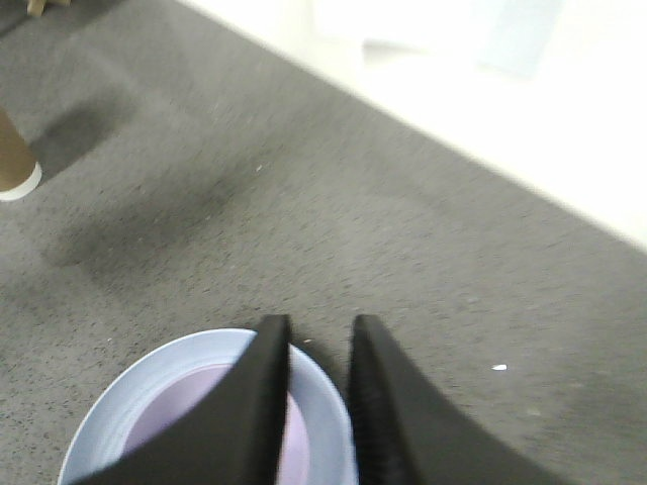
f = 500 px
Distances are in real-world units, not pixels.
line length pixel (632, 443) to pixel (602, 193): 214 mm
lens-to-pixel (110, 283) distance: 514 mm
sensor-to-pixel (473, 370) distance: 451 mm
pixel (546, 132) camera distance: 465 mm
